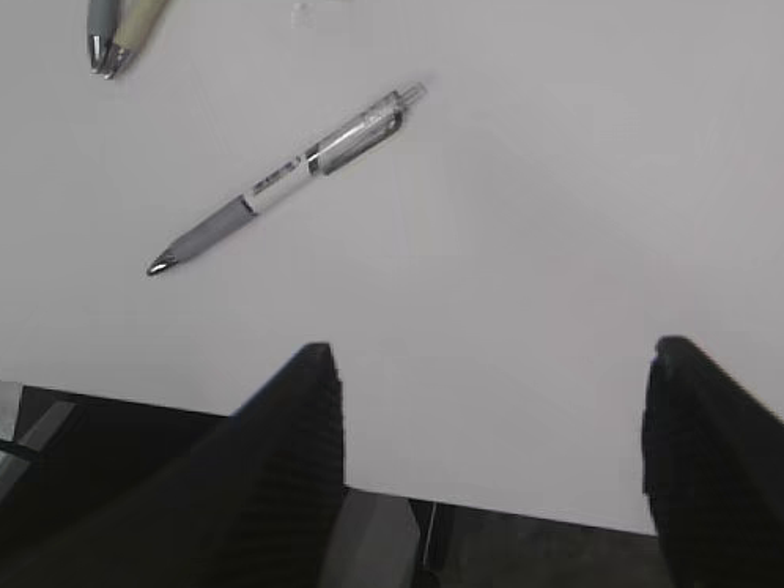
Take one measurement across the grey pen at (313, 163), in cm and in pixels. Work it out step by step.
Actual size ≈ 15.0 cm
Edges: (147, 273), (425, 91)
Size in the image = √((425 − 147)² + (273 − 91)²) = 332 px
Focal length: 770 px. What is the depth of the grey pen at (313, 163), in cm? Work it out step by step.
Depth = focal length × actual size ÷ size in the image = 770 × 15.0 ÷ 332 = 34.8 cm
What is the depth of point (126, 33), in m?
0.34
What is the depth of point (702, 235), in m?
0.36
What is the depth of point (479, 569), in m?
1.15
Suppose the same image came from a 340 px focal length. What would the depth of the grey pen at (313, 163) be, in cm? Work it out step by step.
Depth = focal length × actual size ÷ size in the image = 340 × 15.0 ÷ 332 = 15.4 cm
